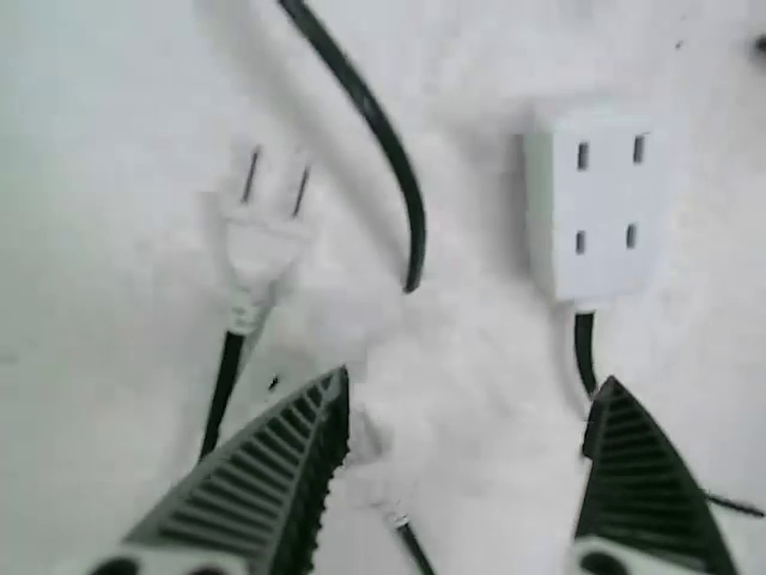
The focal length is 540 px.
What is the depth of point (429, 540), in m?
0.199
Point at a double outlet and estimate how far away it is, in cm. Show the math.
Position in the image: (593, 210)
Edges: (597, 107), (597, 300)
Size in the image = 300 - 107 = 193 px
Actual size ~ 4.7 cm
Distance = focal length * actual size / size in the image = 540 * 4.7 / 193 = 13.2 cm
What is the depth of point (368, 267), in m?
0.146
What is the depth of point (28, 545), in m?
0.199
